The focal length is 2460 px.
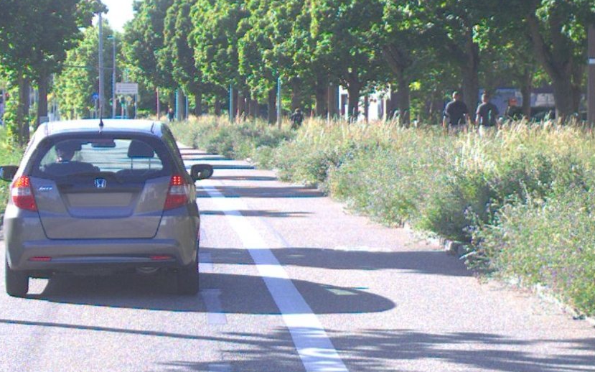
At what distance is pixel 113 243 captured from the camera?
787 inches

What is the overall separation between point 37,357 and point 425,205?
1627cm

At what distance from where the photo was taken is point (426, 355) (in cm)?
1588

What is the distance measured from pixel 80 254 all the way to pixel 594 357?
19.0 ft

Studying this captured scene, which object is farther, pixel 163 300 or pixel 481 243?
pixel 481 243

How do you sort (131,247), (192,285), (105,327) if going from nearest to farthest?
(105,327) < (131,247) < (192,285)

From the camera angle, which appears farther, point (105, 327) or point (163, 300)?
point (163, 300)

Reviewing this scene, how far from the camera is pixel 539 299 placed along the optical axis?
66.6 feet

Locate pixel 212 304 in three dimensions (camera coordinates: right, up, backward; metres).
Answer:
(-0.70, -0.96, -20.14)

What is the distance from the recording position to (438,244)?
93.1 feet

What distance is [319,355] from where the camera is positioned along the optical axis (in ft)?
51.8

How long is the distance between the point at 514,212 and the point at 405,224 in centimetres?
834

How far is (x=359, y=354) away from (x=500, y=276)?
5.83 m

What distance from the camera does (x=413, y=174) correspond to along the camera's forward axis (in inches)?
1398

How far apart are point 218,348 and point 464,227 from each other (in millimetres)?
8791

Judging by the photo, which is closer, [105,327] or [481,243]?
[105,327]

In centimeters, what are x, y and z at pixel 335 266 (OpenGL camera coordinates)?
(38, -79, -2462)

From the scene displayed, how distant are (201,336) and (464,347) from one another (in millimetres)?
2033

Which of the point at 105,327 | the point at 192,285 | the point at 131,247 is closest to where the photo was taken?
the point at 105,327

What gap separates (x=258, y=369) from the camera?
15099mm

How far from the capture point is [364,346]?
54.3 feet

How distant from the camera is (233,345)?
54.8 ft

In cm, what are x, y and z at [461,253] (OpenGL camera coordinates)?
(175, -72, -2644)
